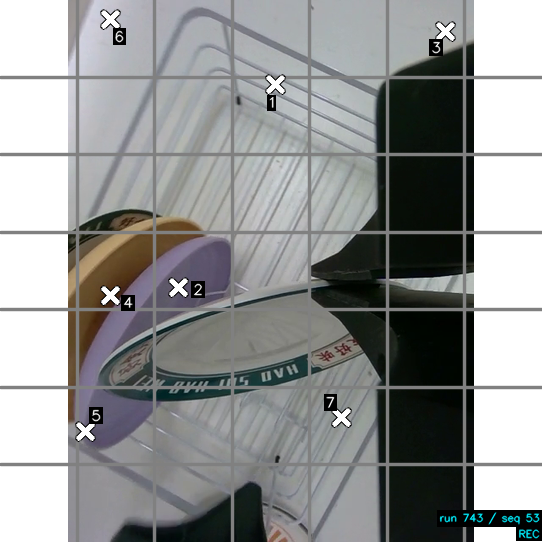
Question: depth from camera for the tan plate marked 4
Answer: Roughly 24.4 centimetres.

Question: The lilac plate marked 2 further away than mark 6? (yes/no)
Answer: No

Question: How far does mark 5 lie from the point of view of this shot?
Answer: 21.8 centimetres or so.

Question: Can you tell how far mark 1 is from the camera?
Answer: Around 39.0 centimetres.

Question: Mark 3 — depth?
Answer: Maybe 37.3 centimetres.

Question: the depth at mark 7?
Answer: It's roughly 39.2 centimetres from the lens.

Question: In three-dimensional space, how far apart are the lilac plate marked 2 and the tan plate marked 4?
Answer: ~4.9 centimetres

